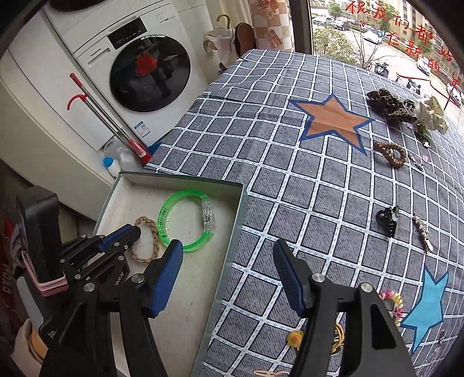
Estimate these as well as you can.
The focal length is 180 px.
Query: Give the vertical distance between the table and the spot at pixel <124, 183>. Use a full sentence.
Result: The spot at pixel <124, 183> is 0.017 m above the table.
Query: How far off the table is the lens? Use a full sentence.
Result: The camera is 0.194 m above the table.
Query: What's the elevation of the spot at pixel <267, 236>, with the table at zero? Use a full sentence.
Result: Relative to the table, the height of the spot at pixel <267, 236> is 0.000 m.
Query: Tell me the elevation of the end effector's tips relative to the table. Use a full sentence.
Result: The fingertips are 0.066 m off the table.
